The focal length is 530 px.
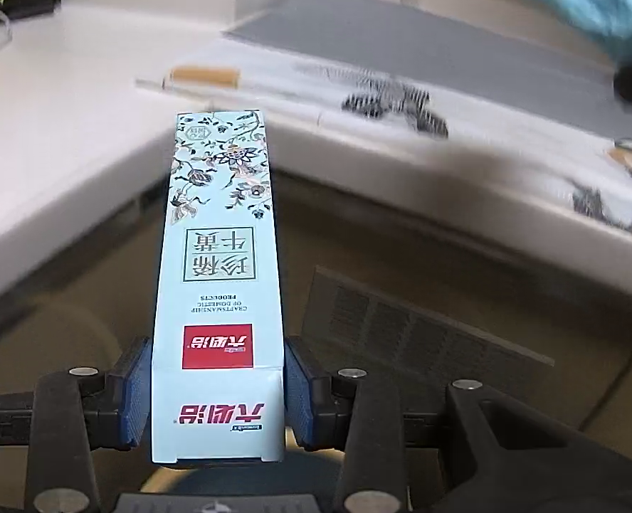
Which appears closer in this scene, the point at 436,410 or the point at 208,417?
the point at 436,410

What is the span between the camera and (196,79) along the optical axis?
404 mm

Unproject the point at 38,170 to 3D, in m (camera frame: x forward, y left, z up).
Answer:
(0.297, 0.174, 0.054)

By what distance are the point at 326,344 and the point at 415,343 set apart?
9.0 cm

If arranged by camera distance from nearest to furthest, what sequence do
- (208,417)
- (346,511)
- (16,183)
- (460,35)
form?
(346,511)
(208,417)
(16,183)
(460,35)

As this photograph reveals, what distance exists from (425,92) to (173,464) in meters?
0.410

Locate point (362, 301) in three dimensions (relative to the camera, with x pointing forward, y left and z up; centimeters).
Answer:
(45.1, -4.0, -3.8)

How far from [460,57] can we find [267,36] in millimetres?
224

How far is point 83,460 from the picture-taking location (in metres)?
0.068

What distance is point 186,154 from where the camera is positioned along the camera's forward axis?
19.0 cm

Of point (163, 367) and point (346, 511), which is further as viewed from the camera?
point (163, 367)

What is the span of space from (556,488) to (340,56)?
0.507 meters

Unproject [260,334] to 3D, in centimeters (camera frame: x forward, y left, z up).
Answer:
(14.4, 1.5, -2.2)

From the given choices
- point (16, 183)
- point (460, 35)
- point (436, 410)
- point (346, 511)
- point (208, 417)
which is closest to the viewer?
point (346, 511)

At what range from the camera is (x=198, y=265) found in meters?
0.157

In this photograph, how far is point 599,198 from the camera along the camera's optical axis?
34.9cm

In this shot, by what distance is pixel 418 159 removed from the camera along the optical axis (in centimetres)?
35.0

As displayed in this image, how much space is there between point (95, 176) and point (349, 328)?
10.44 inches

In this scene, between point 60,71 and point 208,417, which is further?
point 60,71

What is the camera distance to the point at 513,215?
340 millimetres

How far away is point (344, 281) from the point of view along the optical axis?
44.8cm

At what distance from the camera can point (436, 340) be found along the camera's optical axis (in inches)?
17.43

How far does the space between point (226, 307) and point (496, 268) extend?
0.941 ft
